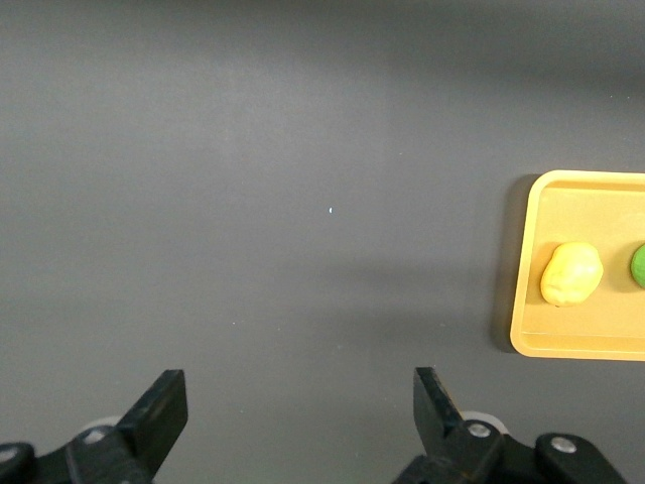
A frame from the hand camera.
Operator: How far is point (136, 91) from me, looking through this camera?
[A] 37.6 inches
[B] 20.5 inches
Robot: B
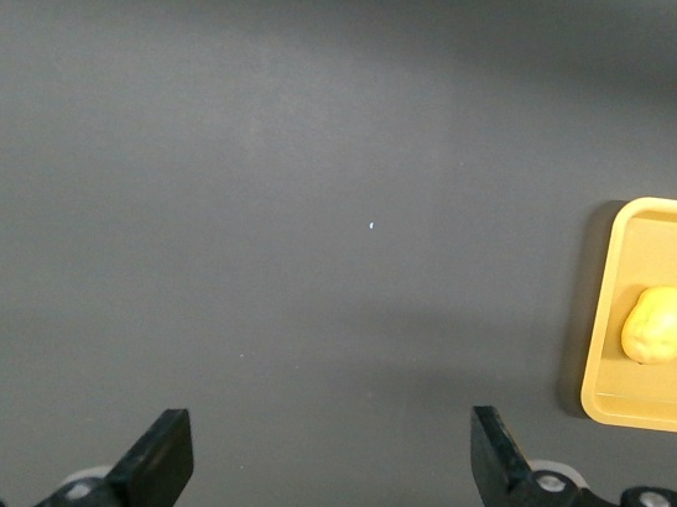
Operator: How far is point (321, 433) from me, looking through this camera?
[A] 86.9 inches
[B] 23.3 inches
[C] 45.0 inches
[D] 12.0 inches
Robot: B
